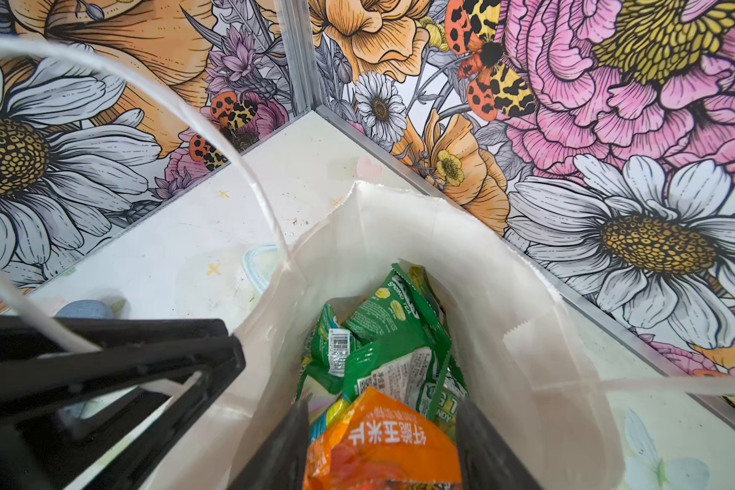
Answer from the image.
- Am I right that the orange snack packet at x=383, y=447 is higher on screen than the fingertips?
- no
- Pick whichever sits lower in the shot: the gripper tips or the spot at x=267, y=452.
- the spot at x=267, y=452
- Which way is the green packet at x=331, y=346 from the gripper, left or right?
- left
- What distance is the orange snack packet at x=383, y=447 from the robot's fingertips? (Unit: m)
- 0.049 meters
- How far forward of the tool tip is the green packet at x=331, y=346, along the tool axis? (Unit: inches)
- 3.6 inches
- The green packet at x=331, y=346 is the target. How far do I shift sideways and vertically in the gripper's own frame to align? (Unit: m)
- 0.035 meters left; 0.057 meters down
